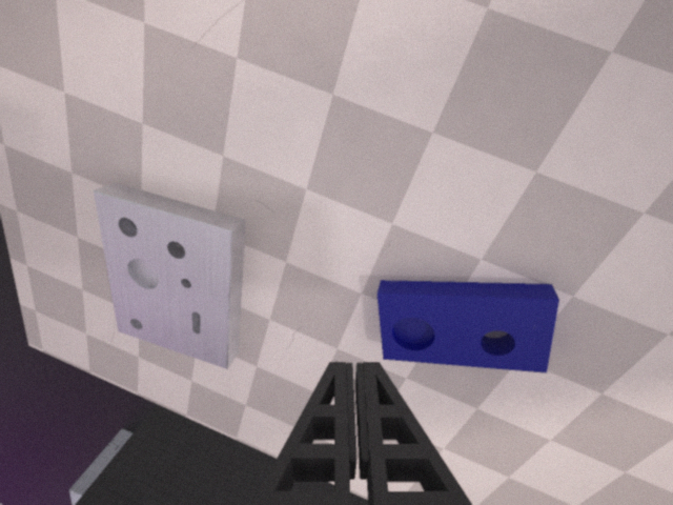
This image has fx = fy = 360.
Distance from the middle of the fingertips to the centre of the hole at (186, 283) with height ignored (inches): 4.0 inches
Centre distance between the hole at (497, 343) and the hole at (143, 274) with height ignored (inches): 7.0 inches
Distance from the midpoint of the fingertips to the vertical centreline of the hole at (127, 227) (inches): 4.9 inches
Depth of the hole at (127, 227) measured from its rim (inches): 0.3 inches
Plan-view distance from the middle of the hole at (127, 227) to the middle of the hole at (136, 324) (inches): 2.5 inches
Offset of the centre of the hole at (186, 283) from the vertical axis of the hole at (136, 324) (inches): 2.1 inches
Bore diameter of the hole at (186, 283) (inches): 0.2 inches
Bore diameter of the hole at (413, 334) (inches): 0.8 inches
